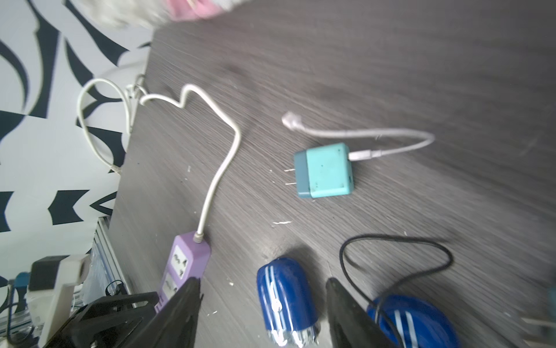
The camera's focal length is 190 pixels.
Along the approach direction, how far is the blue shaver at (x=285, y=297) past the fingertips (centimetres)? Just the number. 5.1
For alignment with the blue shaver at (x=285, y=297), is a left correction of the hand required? Nope
